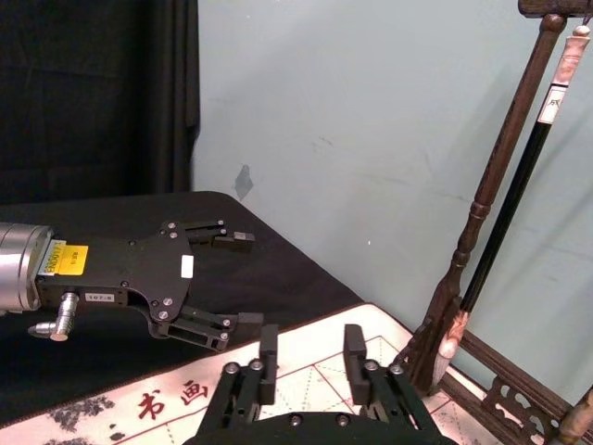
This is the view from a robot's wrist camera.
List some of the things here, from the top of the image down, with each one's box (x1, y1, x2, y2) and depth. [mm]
- black curtain: [0, 0, 199, 204], 725 mm
- black calligraphy brush: [433, 19, 590, 388], 187 mm
- calligraphy practice mat: [0, 304, 500, 445], 302 mm

